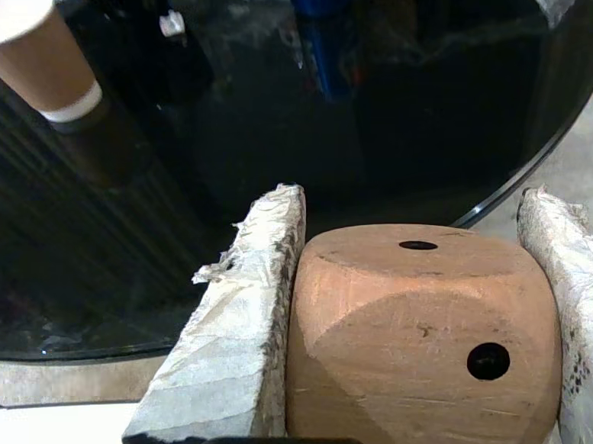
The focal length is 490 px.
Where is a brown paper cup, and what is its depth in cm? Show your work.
Position in the image: (8, 24)
Edges: (6, 82), (61, 18)
Size in pixels = sqrt((61 - 6)**2 + (82 - 18)**2) = 84 px
Actual size ~ 7.2 cm
Depth = focal length * actual size / size in pixels = 490 * 7.2 / 84 = 42.0 cm
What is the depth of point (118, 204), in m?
0.40
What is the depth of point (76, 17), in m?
0.56
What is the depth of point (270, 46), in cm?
48.7
